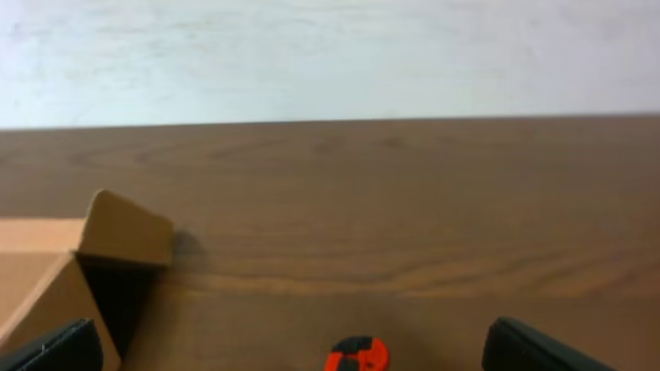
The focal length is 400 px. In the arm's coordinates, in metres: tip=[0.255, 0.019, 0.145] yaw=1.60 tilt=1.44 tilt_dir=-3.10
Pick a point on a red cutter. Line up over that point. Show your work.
Red cutter: at (357, 362)
Going straight down, the gripper lands: below the image
Gap right in the image ~ 0.030 m
Gap up in the image ~ 0.098 m
Image right, in the arm's axes = (cos(yaw), sin(yaw)) = (cos(1.60), sin(1.60)) = (-0.029, 1.000)
Image up, in the arm's axes = (-sin(yaw), cos(yaw)) = (-1.000, -0.029)
Move = gap right * image right + gap up * image up = 0.030 * (-0.029, 1.000) + 0.098 * (-1.000, -0.029) = (-0.099, 0.027) m
New position = tip + move = (0.255, 0.019) + (-0.099, 0.027) = (0.156, 0.046) m
Distance to move = sqrt((-0.099)**2 + 0.027**2) = 0.103 m
Lined up before moving (within 0.02 m)? 0.103 >= 0.02, so no
